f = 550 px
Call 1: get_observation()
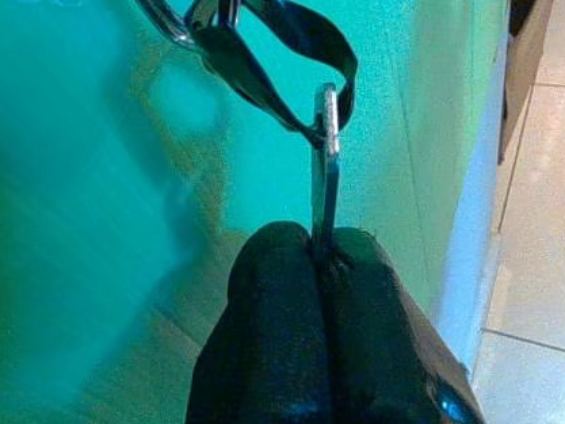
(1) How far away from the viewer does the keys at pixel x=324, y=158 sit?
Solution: Its depth is about 86 mm.
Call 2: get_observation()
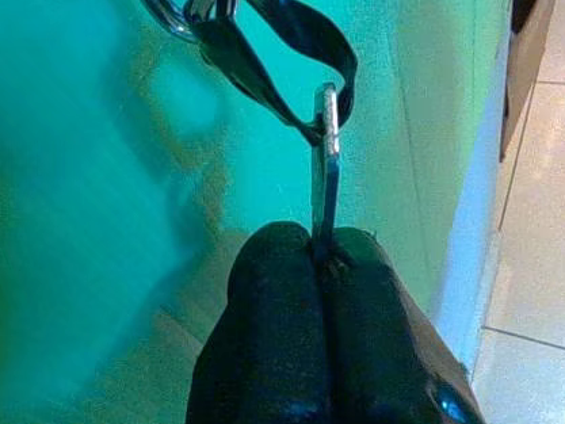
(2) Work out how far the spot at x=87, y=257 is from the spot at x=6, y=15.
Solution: Just about 36 mm.
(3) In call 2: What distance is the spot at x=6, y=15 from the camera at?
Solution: Roughly 65 mm.
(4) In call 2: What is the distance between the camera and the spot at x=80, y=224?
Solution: Somewhere near 80 mm.
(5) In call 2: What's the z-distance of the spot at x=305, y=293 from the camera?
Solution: I'd estimate 75 mm.
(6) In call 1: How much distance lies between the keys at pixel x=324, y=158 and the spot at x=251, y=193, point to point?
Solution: That's roughly 35 mm.
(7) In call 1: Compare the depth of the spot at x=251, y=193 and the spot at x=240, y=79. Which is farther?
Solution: The spot at x=251, y=193 is further.
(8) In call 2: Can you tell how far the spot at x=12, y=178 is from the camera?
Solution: The depth is 69 mm.
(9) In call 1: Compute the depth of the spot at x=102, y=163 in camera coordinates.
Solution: The camera is 80 mm from the spot at x=102, y=163.
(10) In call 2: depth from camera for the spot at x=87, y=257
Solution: Maybe 83 mm.
